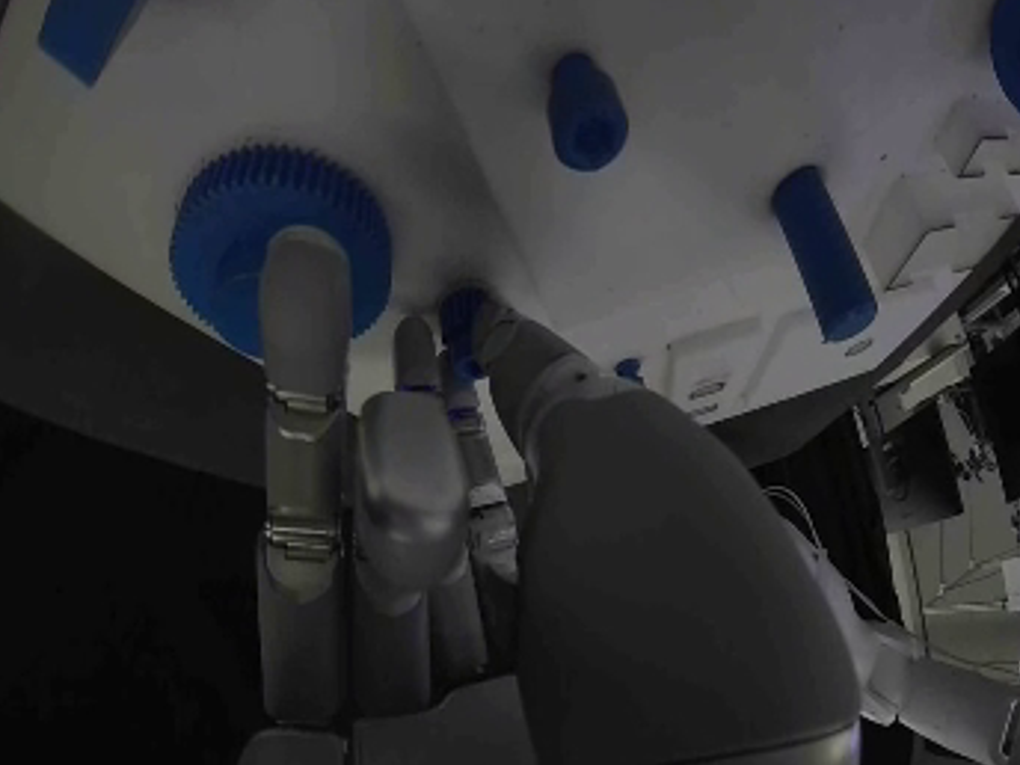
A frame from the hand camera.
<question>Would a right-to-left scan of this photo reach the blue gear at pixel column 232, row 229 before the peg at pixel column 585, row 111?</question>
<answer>No.</answer>
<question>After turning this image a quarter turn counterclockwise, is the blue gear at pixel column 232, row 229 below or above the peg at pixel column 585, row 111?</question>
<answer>Below.</answer>
